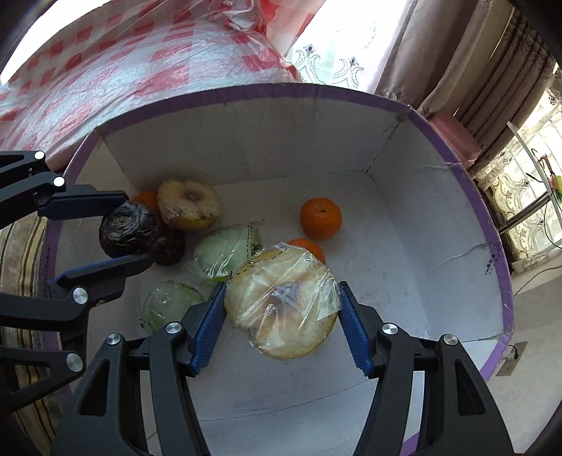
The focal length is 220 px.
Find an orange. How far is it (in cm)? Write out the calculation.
Position in the image: (320, 218)
Opposite edges: (319, 197), (322, 239)
Apparent size = sqrt((322 - 319)^2 + (239 - 197)^2) = 42 px
Actual size ≈ 3.9 cm
Distance = focal length * actual size / apparent size = 220 * 3.9 / 42 = 20.4 cm
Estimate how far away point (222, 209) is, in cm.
21.6
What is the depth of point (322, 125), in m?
0.187
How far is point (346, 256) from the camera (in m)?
0.211
